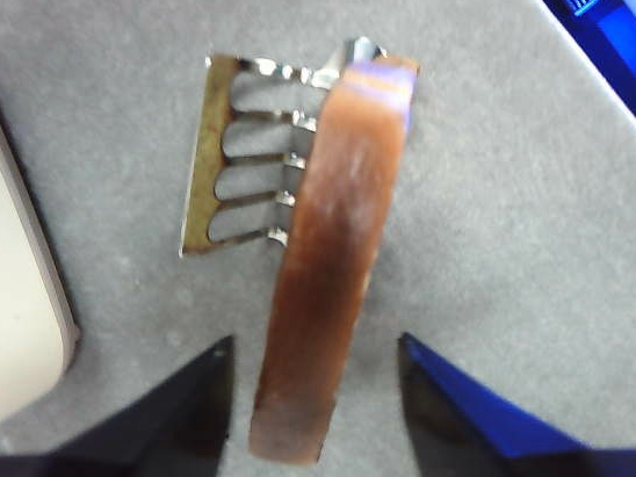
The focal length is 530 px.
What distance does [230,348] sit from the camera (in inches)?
4.95

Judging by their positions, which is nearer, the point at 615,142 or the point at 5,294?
the point at 615,142

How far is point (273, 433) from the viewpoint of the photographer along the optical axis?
11.5 cm

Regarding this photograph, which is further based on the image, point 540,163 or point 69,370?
point 69,370

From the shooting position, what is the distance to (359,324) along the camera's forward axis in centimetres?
26.4

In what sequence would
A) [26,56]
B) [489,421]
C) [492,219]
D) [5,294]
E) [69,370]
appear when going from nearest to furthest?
1. [489,421]
2. [492,219]
3. [5,294]
4. [26,56]
5. [69,370]

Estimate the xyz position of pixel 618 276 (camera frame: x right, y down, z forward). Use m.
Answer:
(0.124, 0.016, 0.220)

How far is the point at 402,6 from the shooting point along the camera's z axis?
222mm

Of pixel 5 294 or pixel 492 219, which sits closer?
pixel 492 219

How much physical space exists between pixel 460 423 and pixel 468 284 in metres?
0.158

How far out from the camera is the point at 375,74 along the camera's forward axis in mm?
117

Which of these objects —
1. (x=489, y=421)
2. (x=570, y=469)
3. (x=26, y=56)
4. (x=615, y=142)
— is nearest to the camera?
(x=570, y=469)

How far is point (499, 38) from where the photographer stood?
0.698 feet

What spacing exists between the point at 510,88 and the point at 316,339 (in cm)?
15.7

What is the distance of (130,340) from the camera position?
1.031 ft

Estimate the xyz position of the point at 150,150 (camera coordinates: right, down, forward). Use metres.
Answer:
(-0.088, -0.046, 0.278)

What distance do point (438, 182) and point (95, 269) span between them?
203 mm

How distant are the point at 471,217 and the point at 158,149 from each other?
0.530 ft

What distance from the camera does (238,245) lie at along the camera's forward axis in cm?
27.4

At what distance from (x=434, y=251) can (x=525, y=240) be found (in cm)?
3.9

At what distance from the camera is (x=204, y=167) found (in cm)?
20.8

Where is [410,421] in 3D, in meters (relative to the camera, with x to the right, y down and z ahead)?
(0.021, 0.041, 0.118)

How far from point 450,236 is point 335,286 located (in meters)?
0.147
